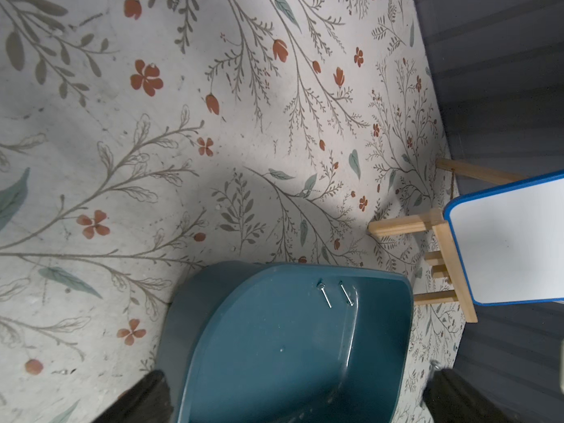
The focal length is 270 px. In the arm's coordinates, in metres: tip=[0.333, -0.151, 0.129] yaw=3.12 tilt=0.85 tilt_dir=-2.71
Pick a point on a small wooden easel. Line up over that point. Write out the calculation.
Small wooden easel: pixel (449, 256)
Where the gripper would land: (173, 299)
Offset right in the picture ≈ 0.263 m
Offset up in the picture ≈ -0.006 m, ignoring height (the point only appears above the landing spot because of the viewpoint)
Picture right, in the arm's axes = (cos(yaw), sin(yaw)) = (cos(3.12), sin(3.12)) = (-1.000, 0.022)
Picture up, in the arm's axes = (-sin(yaw), cos(yaw)) = (-0.022, -1.000)
Move = offset right × picture right + offset up × picture up = 0.263 × (-1.000, 0.022) + (-0.006) × (-0.022, -1.000) = (-0.263, 0.012) m
New position = tip + move = (0.333, -0.151) + (-0.263, 0.012) = (0.070, -0.139) m
Distance to move = √((-0.263)² + 0.012²) = 0.263 m
Lined up to begin with (within 0.02 m)? 0.263 ≥ 0.02, so no
